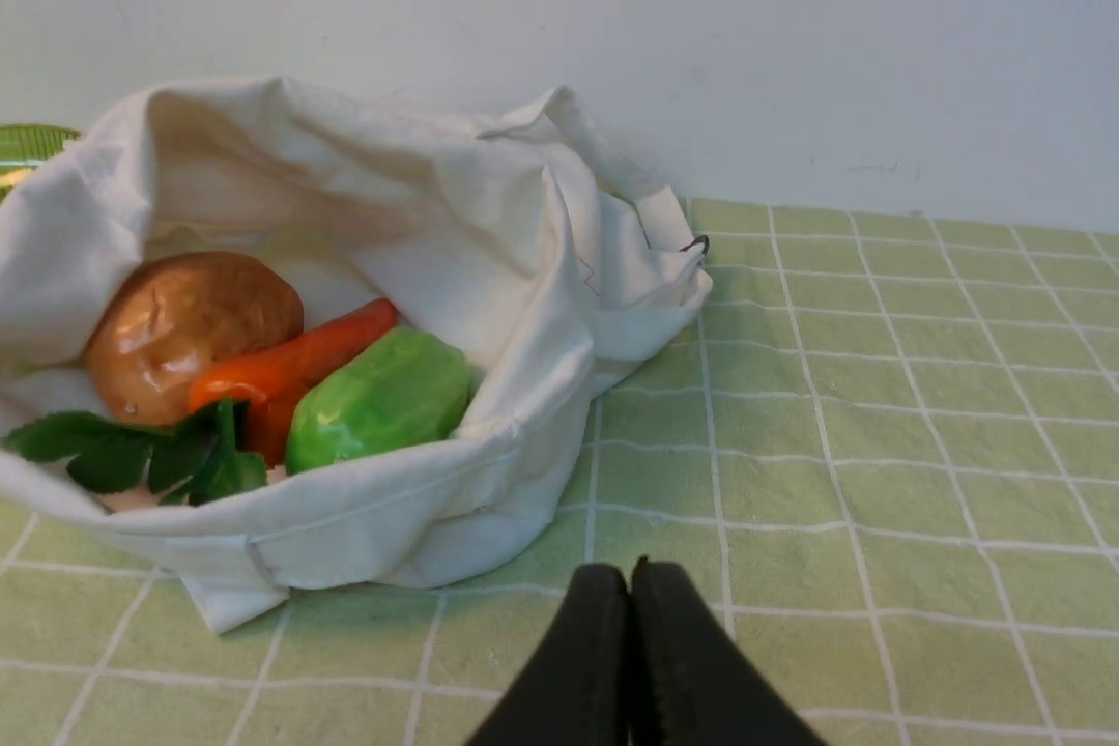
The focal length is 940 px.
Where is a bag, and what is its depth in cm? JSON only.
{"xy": [484, 219], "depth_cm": 36.0}
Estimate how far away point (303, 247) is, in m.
0.40
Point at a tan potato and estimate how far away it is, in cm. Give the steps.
Location: (203, 309)
Edges: (96, 389), (267, 266)
Size in pixels = √((267 − 96)² + (389 − 266)²) = 211 px
Real size ≈ 7.7 cm
Depth = focal length × real size ÷ size in pixels = 940 × 7.7 ÷ 211 = 34.3 cm
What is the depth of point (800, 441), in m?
0.39
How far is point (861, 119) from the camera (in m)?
0.55
